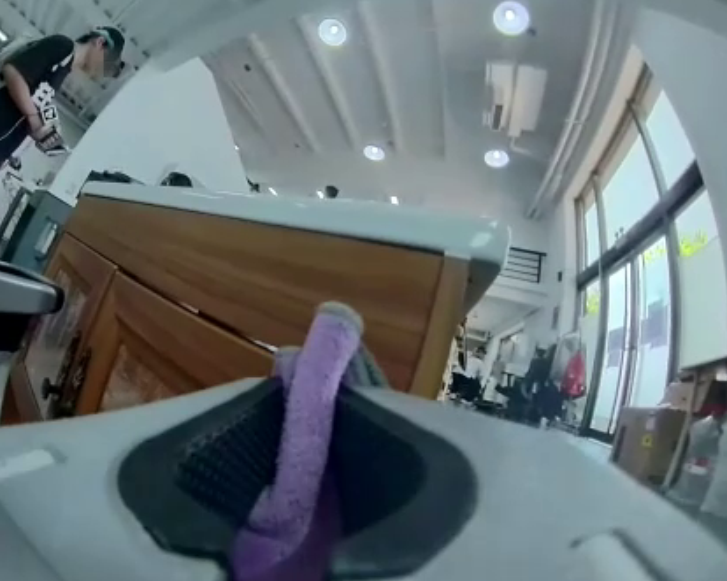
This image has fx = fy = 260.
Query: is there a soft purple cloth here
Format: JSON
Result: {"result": true}
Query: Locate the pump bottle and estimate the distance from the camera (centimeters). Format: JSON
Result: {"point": null, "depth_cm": null}
